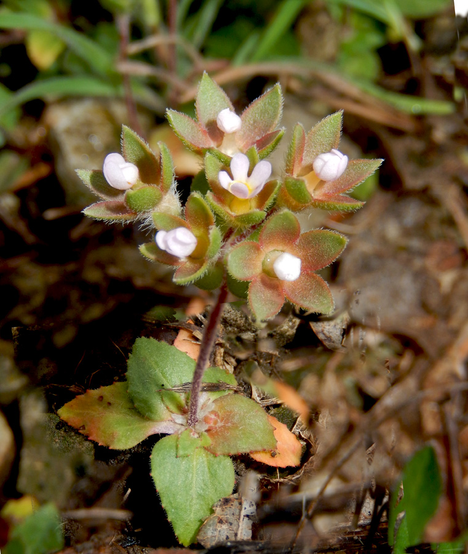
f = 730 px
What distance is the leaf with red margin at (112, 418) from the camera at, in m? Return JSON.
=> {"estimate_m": 0.075}
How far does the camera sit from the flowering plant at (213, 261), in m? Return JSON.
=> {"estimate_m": 0.069}
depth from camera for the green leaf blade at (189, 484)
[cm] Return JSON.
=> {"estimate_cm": 7.3}
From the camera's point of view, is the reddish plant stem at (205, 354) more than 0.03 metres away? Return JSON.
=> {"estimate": true}
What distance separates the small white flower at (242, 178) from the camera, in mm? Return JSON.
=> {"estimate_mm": 69}
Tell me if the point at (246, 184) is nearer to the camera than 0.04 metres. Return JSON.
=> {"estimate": false}
